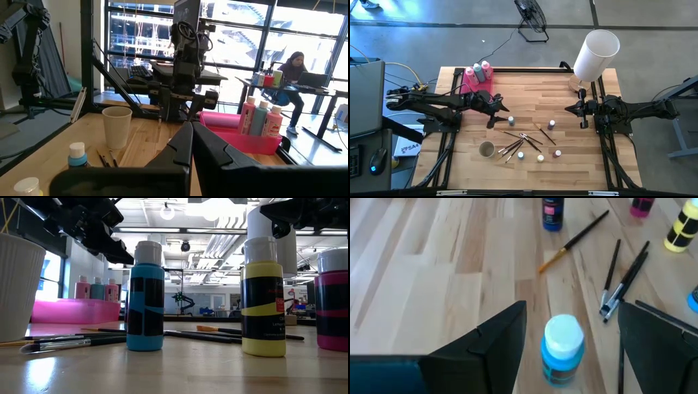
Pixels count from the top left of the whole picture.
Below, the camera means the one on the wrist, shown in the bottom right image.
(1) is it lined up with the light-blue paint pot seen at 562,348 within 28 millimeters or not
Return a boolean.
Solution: False
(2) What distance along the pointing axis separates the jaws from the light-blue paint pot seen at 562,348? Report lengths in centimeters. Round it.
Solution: 2
